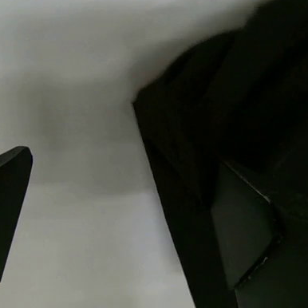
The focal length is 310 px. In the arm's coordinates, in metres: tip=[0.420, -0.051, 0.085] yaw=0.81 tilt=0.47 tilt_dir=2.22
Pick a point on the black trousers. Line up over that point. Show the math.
Black trousers: pixel (292, 84)
Going straight down, the gripper lands at: (110, 99)
Gap right in the image ≈ 0.111 m
Gap up in the image ≈ 0.018 m
Image right, in the arm's axes = (cos(yaw), sin(yaw)) = (cos(0.81), sin(0.81)) = (0.689, 0.724)
Image up, in the arm's axes = (-sin(yaw), cos(yaw)) = (-0.724, 0.689)
Move = gap right × image right + gap up × image up = 0.111 × (0.689, 0.724) + 0.018 × (-0.724, 0.689) = (0.063, 0.093) m
Target = tip + move = (0.420, -0.051) + (0.063, 0.093) = (0.483, 0.042) m
Distance to move = √(0.063² + 0.093²) = 0.112 m
Lined up to begin with (within 0.02 m)? 0.112 ≥ 0.02, so no
